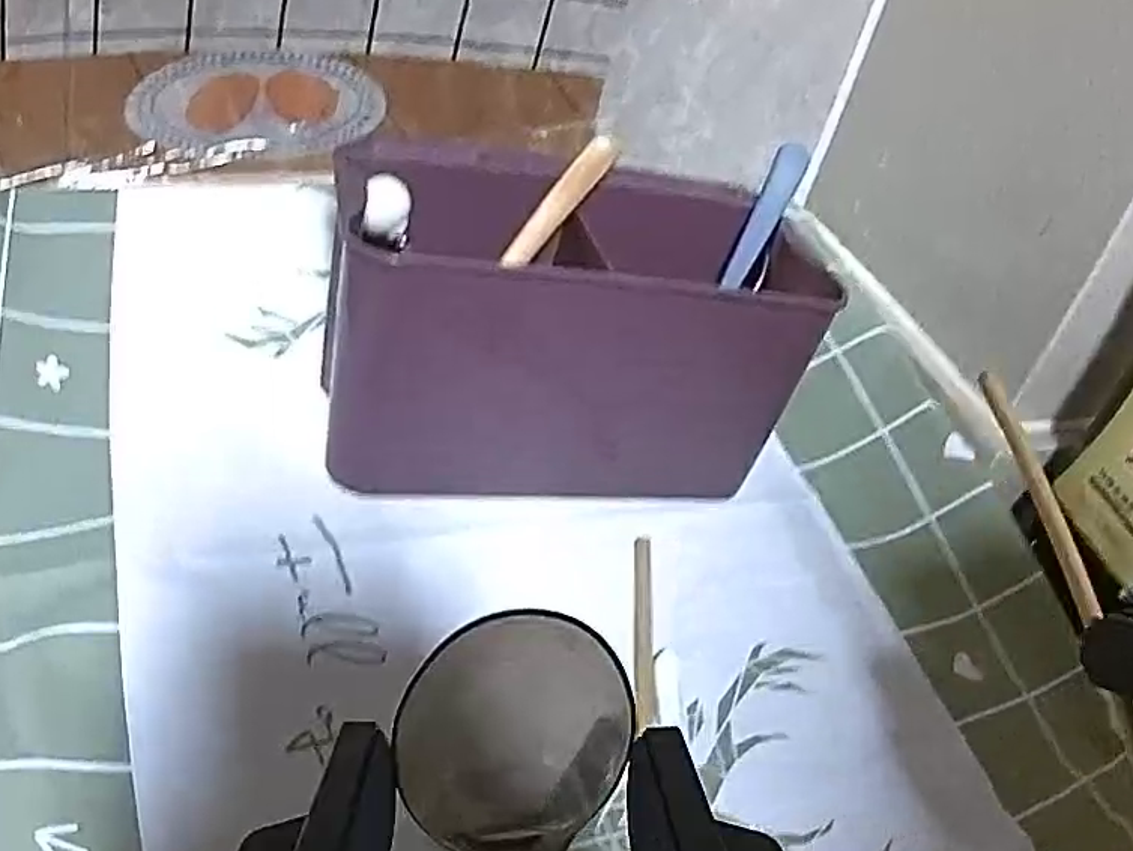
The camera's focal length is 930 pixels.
If the robot picked up the purple utensil holder at (x=606, y=375), would it need to carry it left or right to reach the green checked cloth at (x=5, y=821)? Return JSON.
Answer: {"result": "left"}
Would the gripper, opening to 7 inches, be too small for the purple utensil holder at (x=606, y=375)? Return JSON.
Answer: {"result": false}
To get to the wooden handle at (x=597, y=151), must the green checked cloth at (x=5, y=821) move right or left in the picture? Return JSON.
Answer: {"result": "right"}
To bring the wooden handle over to the purple utensil holder at (x=606, y=375), does the robot need to move it down or up in the image? Return JSON.
Answer: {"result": "down"}
